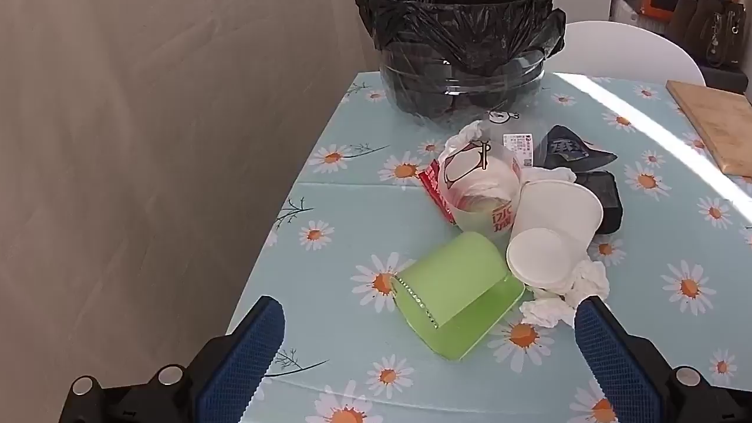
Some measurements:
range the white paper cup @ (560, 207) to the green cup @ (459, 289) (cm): 11.1
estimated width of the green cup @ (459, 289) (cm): 9.2
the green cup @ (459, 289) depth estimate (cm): 27.0
